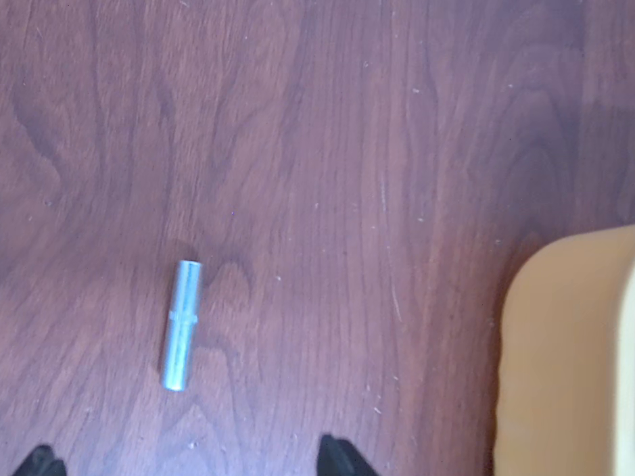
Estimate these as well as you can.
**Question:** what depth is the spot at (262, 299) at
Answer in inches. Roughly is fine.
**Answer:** Roughly 8 in.

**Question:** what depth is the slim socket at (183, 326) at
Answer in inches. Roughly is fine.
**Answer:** Roughly 7 in.

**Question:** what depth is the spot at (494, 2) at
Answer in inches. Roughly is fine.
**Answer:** Roughly 9 in.

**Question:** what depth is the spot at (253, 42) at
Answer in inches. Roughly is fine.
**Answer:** Roughly 8 in.

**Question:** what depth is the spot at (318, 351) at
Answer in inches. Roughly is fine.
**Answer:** Roughly 8 in.

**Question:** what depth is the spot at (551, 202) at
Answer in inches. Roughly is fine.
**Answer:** Roughly 10 in.

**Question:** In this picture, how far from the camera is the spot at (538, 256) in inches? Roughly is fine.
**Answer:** Roughly 9 in from the viewpoint.

